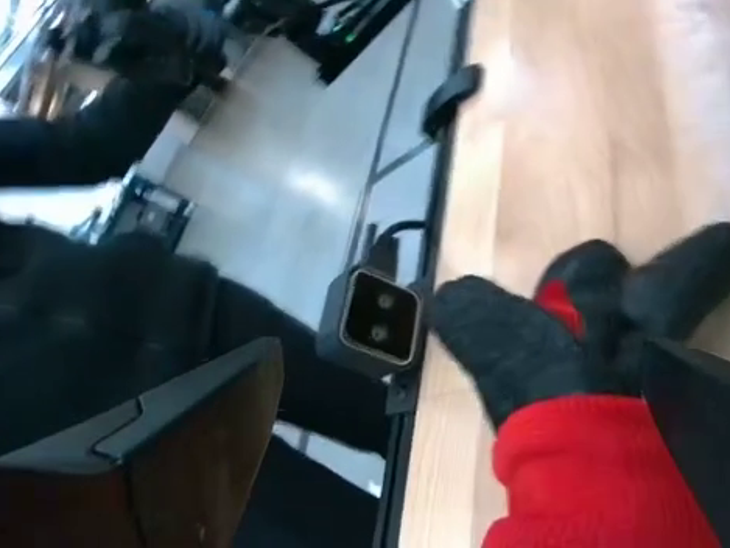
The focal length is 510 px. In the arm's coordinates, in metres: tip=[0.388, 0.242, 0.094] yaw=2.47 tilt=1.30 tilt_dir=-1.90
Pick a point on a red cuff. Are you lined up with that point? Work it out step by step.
Red cuff: at (600, 494)
Spot straight below the gripper: (562, 410)
Offset right in the picture ≈ 0.002 m
Offset up in the picture ≈ -0.020 m
Picture right, in the arm's axes = (cos(yaw), sin(yaw)) = (cos(2.47), sin(2.47)) = (-0.783, 0.622)
Picture up, in the arm's axes = (-sin(yaw), cos(yaw)) = (-0.622, -0.783)
Move = offset right * picture right + offset up * picture up = 0.002 * (-0.783, 0.622) + (-0.020) * (-0.622, -0.783) = (0.011, 0.017) m
New position = tip + move = (0.388, 0.242) + (0.011, 0.017) = (0.399, 0.259) m
Distance to move = sqrt(0.011^2 + 0.017^2) = 0.02025 m
Lined up (within 0.02 m)? 0.02025 >= 0.02, so no
